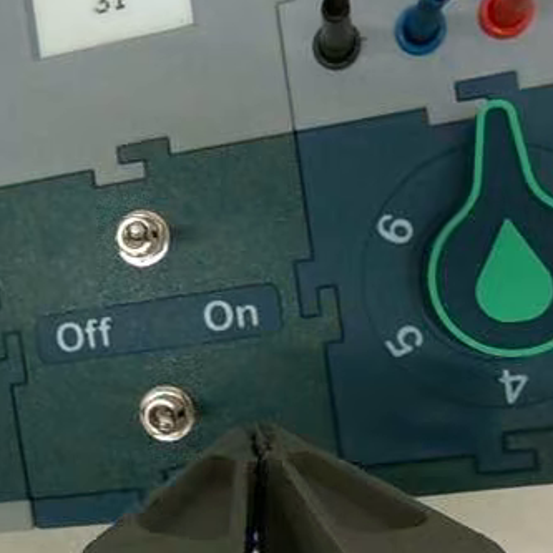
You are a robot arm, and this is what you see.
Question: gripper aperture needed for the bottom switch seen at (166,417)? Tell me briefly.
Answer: 1.7 cm, roughly.

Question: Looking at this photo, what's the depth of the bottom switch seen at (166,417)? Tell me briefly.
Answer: Somewhere near 21.4 cm.

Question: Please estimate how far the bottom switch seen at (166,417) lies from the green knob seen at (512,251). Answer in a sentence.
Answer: They're about 10.7 cm apart.

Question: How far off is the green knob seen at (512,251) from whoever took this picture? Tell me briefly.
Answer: Roughly 17.6 cm from the viewpoint.

